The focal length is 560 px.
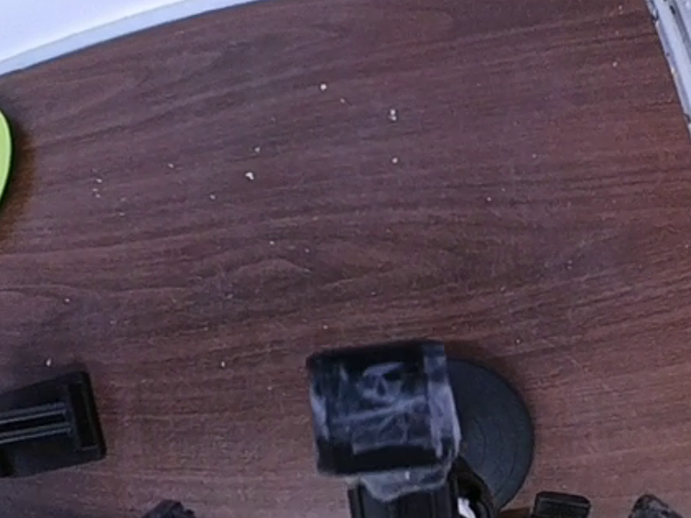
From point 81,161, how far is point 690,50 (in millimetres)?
539

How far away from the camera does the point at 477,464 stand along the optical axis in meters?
0.32

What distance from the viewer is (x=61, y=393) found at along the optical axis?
0.37m

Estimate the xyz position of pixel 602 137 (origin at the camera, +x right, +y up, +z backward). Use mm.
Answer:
(181, 86, -359)

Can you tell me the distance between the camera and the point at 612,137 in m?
0.36

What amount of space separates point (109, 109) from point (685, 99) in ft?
1.55

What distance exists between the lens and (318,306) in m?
0.37

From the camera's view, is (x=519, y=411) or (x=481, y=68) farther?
(x=481, y=68)

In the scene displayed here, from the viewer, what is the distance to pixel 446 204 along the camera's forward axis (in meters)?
0.37

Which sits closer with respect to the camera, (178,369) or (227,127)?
(178,369)

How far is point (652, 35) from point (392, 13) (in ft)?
0.68

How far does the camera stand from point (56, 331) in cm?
41.2

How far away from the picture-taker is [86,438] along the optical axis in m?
0.37

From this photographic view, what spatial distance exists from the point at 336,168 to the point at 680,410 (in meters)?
0.29

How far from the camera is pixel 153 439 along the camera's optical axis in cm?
37.8

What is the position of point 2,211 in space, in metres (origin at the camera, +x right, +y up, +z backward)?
(-0.317, 0.040, -0.448)

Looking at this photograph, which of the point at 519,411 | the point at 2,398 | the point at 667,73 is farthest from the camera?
the point at 2,398

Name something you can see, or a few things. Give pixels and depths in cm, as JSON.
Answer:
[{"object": "phone stand", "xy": [384, 410], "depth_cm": 10.2}]
